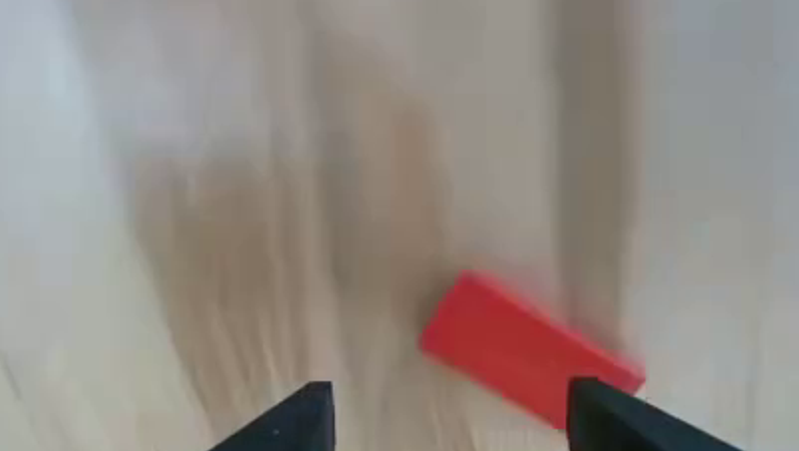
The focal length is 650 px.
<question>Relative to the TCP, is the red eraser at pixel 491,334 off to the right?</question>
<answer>Yep</answer>
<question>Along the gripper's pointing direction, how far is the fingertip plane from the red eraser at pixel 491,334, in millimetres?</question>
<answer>Approx. 31 millimetres</answer>
